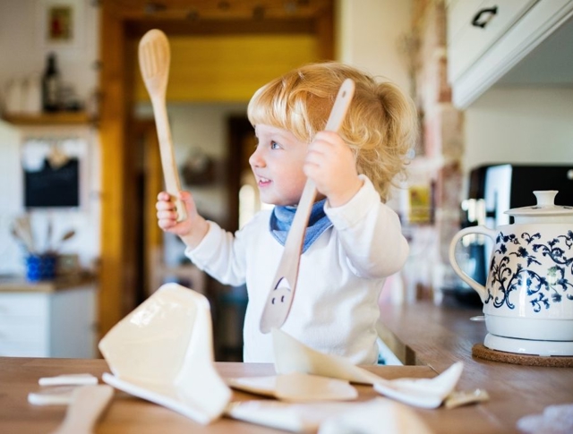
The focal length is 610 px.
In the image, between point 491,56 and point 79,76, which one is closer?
point 491,56

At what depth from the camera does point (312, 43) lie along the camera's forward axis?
3.56 m

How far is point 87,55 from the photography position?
307cm

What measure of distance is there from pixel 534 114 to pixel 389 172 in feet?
2.20

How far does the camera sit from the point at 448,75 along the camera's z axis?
1.75m

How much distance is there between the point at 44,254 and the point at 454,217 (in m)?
1.86

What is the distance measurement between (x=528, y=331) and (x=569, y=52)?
0.62 m

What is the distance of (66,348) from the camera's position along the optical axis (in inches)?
107

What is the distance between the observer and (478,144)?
1737 mm

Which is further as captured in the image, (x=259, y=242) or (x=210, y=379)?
(x=259, y=242)

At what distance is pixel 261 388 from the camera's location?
0.54 metres

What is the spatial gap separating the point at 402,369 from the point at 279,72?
3076mm

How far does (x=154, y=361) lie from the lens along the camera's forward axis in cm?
56

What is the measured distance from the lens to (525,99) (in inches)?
59.6

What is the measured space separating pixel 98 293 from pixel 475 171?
6.89 feet

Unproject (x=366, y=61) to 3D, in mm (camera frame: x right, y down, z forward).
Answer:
(291, -567, 2207)

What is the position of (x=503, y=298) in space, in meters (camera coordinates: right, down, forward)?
(0.29, 0.11, 0.80)

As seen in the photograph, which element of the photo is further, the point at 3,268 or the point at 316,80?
the point at 3,268

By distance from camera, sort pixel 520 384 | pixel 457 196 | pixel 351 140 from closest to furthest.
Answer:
pixel 520 384 → pixel 351 140 → pixel 457 196

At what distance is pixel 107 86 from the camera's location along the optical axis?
3.06 m

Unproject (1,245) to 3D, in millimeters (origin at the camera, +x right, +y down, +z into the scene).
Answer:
(-1415, 142, 3012)

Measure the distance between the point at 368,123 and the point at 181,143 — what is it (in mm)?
4884

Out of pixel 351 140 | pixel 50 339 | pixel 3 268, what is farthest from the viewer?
pixel 3 268
